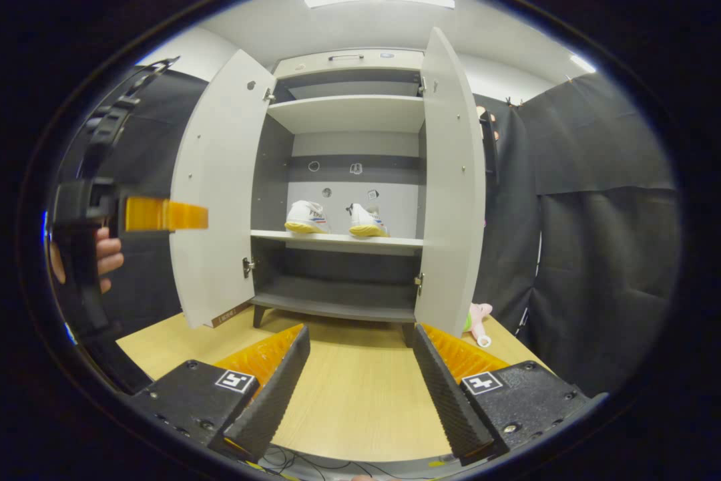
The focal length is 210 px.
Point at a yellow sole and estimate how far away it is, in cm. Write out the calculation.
Position in the image: (366, 231)
Endpoints: (349, 230), (385, 231)
Apparent size = √((385 - 349)² + (231 - 230)²) = 36 px
Actual size ≈ 8.5 cm
Depth = focal length × actual size / apparent size = 210 × 8.5 / 36 = 49.6 cm
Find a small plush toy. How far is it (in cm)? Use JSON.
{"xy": [479, 309], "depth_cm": 66.6}
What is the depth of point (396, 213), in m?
0.752
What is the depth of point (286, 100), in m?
0.572
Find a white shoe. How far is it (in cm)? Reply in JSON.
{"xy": [307, 219], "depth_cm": 47.9}
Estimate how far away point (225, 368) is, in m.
0.075
